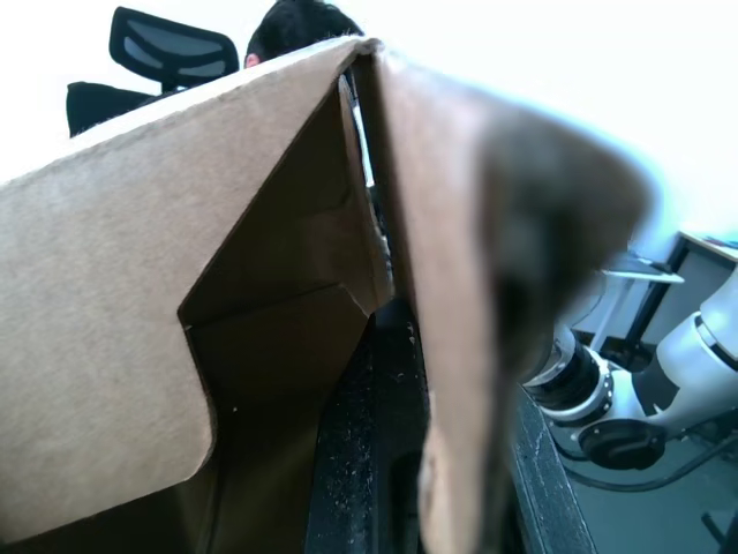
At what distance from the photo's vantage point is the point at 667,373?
1.068 ft

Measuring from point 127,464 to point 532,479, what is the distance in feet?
0.187

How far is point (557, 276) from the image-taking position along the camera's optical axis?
0.197 ft

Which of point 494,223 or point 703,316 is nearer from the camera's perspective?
point 494,223

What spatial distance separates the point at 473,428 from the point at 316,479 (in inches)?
0.89

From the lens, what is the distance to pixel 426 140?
0.221 ft

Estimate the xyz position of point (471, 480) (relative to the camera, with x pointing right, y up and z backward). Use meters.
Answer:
(0.014, -0.028, -0.062)

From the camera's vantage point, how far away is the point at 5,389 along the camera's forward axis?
6.0cm

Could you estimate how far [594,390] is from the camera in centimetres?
34.9

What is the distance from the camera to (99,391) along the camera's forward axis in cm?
6.1

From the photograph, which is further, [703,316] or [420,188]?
[703,316]

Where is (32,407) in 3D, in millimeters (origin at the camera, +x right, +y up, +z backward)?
(-46, -18, -61)

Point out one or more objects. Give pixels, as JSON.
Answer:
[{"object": "box", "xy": [277, 345]}]

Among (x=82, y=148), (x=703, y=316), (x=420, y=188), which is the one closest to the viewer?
(x=82, y=148)

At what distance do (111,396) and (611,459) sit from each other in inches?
15.48

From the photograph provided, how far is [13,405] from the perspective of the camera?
61mm

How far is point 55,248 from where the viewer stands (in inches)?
2.17

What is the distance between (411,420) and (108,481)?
45 millimetres
